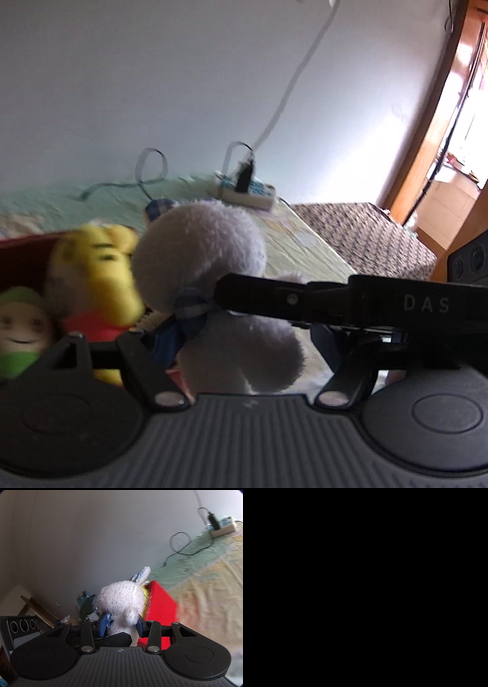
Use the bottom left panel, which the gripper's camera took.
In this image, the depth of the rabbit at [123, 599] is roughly 5.2 inches.
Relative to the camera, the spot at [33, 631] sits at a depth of 5.7 inches.
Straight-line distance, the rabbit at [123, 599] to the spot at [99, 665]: 3.6 inches.
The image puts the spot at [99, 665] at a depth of 1.7 inches.
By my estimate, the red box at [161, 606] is 11.2 inches from the camera.
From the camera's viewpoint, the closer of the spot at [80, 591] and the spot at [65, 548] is the spot at [65, 548].
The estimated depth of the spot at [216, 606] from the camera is 8.3 inches.
